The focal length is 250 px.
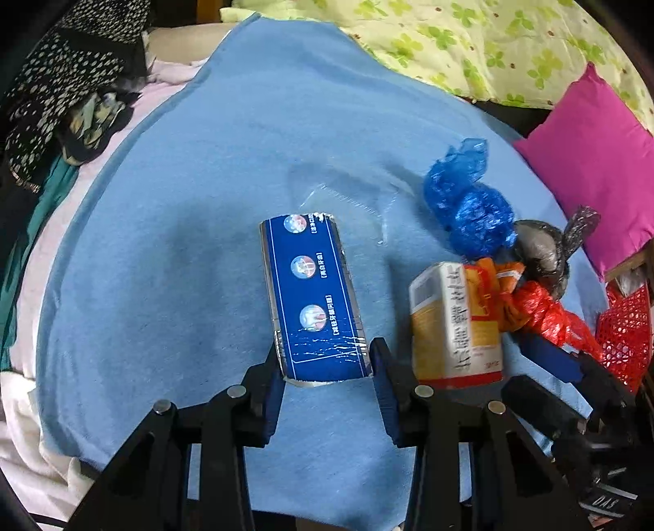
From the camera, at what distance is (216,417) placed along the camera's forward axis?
0.209 ft

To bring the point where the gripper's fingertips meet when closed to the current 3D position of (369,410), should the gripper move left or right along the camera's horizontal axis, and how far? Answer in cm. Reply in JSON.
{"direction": "right", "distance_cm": 2.9}

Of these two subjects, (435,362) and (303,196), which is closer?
(435,362)

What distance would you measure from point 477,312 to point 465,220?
8.8 centimetres

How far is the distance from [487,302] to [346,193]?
15.0 centimetres

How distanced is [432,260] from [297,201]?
0.419ft

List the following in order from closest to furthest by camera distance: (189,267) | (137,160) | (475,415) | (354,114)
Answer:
(475,415), (189,267), (137,160), (354,114)

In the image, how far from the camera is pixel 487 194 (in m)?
0.172

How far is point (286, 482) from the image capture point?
12.1 centimetres

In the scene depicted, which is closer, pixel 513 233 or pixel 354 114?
pixel 513 233

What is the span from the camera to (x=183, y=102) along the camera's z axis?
0.823 ft

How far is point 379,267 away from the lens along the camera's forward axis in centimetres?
19.2

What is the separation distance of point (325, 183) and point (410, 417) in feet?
0.660

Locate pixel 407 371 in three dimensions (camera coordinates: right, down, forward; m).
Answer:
(0.032, 0.036, 0.090)

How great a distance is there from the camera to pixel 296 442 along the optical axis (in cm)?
13.3

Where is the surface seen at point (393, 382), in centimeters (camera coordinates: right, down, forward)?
(2.5, 3.7, 8.3)

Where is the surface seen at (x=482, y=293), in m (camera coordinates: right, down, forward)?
(0.106, 0.010, 0.146)

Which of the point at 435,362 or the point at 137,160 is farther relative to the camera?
the point at 137,160

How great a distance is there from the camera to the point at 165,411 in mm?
62

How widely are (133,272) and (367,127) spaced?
0.304 m

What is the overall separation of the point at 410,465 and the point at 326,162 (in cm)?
27.4

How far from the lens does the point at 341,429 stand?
14.1 centimetres

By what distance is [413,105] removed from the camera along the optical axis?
1.129ft

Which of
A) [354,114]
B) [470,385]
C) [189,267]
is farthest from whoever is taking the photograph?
[354,114]

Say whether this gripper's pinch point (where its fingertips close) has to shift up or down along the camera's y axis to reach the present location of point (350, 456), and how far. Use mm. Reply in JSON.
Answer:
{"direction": "down", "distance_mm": 81}

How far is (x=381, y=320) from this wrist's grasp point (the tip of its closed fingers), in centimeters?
6.0

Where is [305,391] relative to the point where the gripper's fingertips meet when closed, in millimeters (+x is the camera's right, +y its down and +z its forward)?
(-13, 36, 17)
